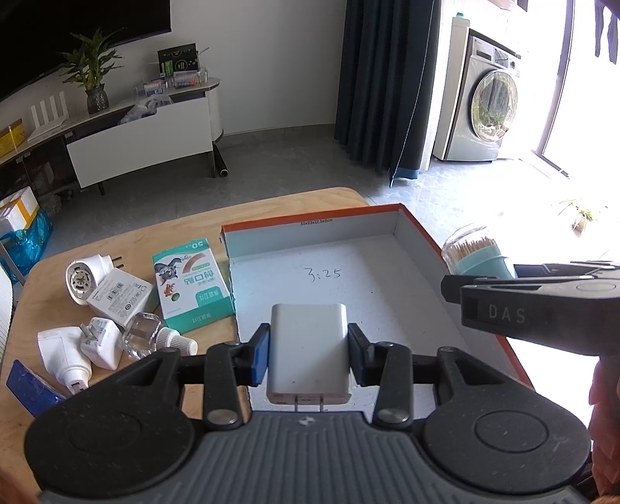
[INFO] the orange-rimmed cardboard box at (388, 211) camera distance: 37 cm
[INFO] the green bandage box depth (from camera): 28 cm
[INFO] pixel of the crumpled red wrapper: Not in this picture
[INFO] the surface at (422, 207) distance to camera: 118 cm
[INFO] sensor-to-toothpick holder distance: 16 cm
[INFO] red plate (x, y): Not found
